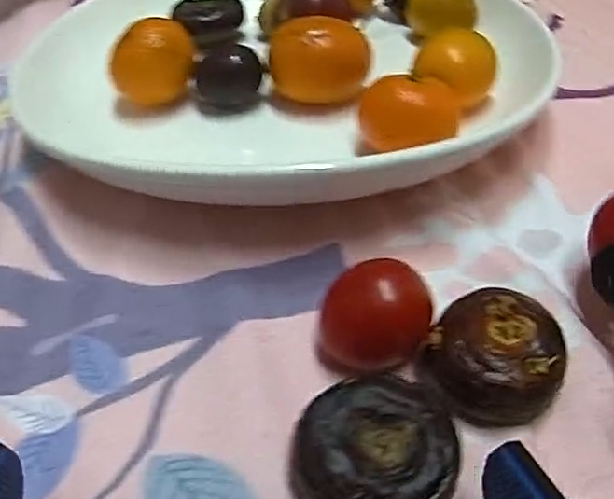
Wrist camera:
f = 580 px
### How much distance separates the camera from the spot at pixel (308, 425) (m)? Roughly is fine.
Somewhere near 0.13 m.

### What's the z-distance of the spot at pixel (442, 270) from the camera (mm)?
It's about 186 mm away.

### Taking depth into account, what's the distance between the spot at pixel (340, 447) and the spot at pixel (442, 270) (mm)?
Roughly 80 mm.

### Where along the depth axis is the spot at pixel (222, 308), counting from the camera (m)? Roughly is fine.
0.18 m, roughly.

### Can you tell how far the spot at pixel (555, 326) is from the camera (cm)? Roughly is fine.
Around 15 cm.

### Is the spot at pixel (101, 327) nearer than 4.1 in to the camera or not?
No.

